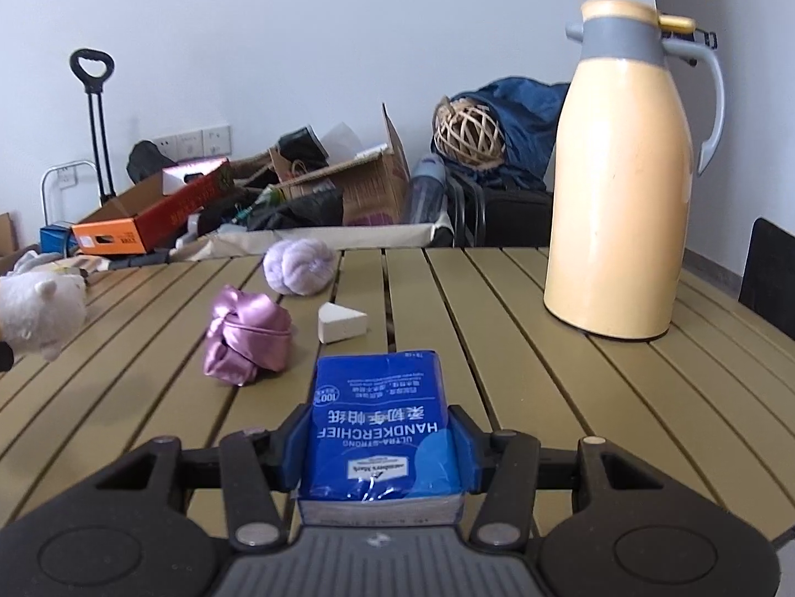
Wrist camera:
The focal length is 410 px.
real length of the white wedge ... 4.5 cm
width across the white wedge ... 3.1 cm
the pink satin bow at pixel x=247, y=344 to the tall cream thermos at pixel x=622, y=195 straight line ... 32.0 cm
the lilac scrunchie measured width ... 6.2 cm
